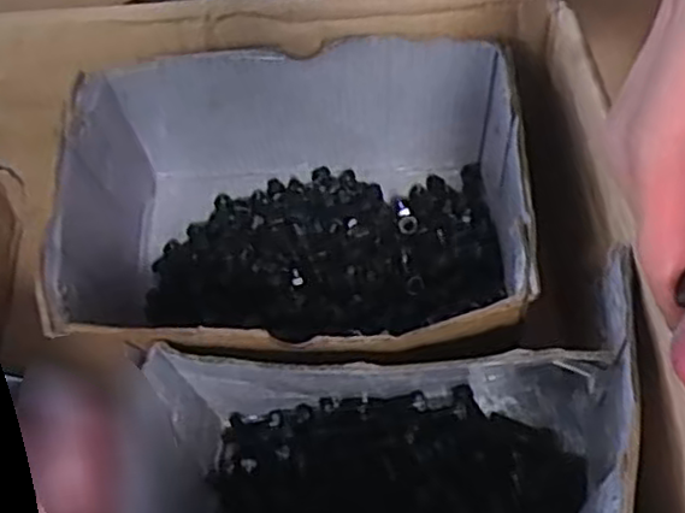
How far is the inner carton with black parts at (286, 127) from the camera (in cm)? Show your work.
Endpoints: (52, 207), (532, 207)
True size ~ 23.3 cm
Size in pixels = 532 - 52 = 480 px
Focal length ~ 820 px
Depth = focal length * true size / size in pixels = 820 * 23.3 / 480 = 39.8 cm
